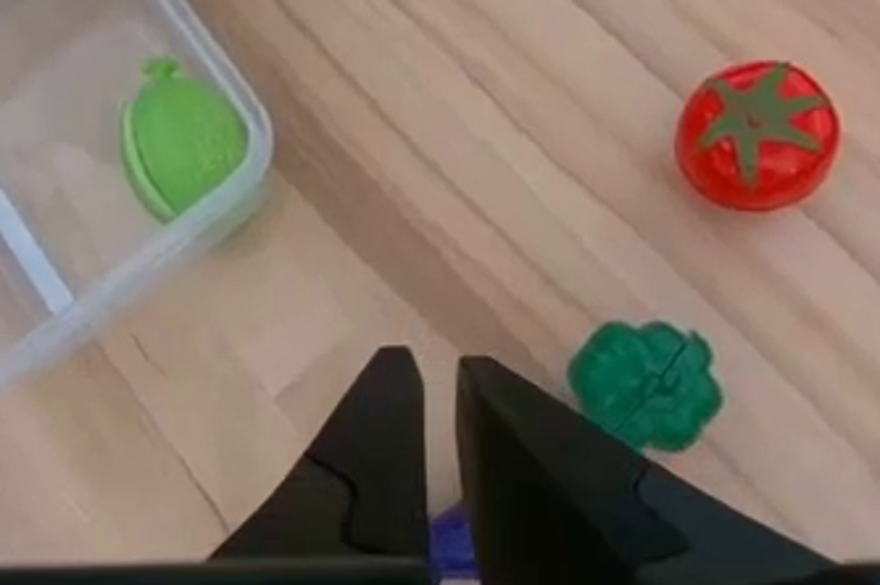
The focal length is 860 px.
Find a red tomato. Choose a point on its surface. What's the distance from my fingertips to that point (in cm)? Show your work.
Where the fingertips would meet: at (426, 393), depth ≈ 10.9 cm
Red tomato: at (760, 119), depth ≈ 29.9 cm
Forward = object depth − fingertip depth = 29.9 − 10.9 = 19.0 cm
Right of the fingertips ≈ 13.6 cm
Down from the fingertips ≈ -6.3 cm
Total distance = √(forward² + right² + down²) = √(19.0² + 13.6² + (-6.3)²) = 24.2 cm
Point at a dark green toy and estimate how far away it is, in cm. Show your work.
Pixel: (644, 383)
Opposite edges: (570, 387), (717, 387)
Span in the image = 717 − 570 = 147 px
Actual span ≈ 4.7 cm
Distance from the camera = focal length × actual span / span in the image = 860 × 4.7 / 147 = 27.5 cm
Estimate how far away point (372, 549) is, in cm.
6.0
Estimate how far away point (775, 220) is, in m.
0.33
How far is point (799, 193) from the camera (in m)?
0.30
